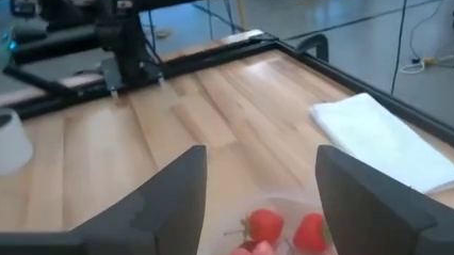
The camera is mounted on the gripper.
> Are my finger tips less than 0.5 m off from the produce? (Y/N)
Y
